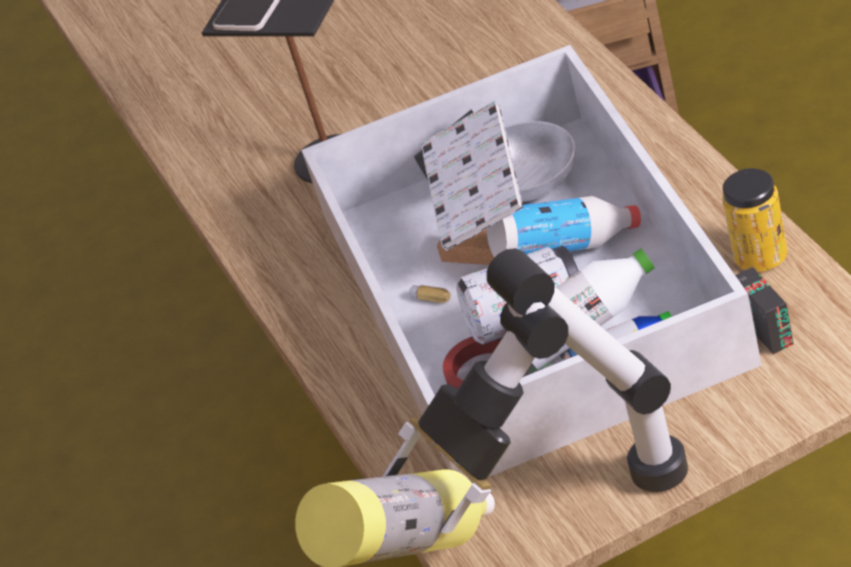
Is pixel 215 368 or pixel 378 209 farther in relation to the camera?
pixel 215 368

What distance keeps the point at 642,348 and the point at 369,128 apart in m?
0.611

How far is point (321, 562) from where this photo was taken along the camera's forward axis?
241.3 centimetres

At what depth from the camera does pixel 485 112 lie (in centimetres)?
303.1

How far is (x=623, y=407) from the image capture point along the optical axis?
2.776 m

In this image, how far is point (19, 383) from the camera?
4.152 metres

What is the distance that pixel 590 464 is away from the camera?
2749 mm

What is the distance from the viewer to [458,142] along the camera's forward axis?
3036mm

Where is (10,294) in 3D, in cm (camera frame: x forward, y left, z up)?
(435.3, 78.6, -2.1)

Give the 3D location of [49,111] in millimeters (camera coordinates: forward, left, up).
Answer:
(4786, 783, 359)

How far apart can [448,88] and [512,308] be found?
39.57 inches

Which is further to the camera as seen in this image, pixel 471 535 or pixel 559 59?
pixel 559 59

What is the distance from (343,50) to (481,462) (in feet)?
3.926

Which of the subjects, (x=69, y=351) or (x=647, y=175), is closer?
(x=647, y=175)

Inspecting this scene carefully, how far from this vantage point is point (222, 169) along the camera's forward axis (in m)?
3.366

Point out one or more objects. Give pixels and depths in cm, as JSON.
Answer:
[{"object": "book", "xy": [471, 175], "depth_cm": 299.6}, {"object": "box", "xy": [767, 311], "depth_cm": 277.0}]

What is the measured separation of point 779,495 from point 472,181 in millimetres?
854

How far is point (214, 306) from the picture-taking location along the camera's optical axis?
4186 millimetres
